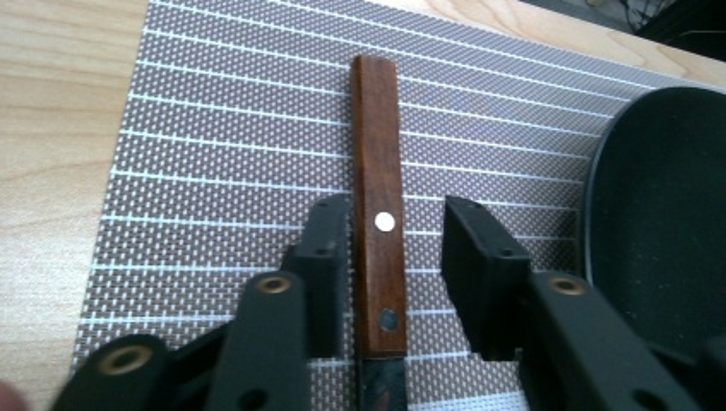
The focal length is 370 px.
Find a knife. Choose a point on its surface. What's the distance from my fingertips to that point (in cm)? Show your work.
Where the fingertips would meet: pixel (396, 227), depth ≈ 11.2 cm
Knife: pixel (374, 88), depth ≈ 11.4 cm
Forward = object depth - fingertip depth = 11.4 - 11.2 = 0.2 cm
Right of the fingertips ≈ -0.7 cm
Down from the fingertips ≈ -4.3 cm
Distance = sqrt(forward^2 + right^2 + down^2) = sqrt(0.2^2 + (-0.7)^2 + (-4.3)^2) = 4.4 cm
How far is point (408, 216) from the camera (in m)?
0.126
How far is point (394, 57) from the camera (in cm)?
15.1
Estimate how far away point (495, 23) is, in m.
0.181
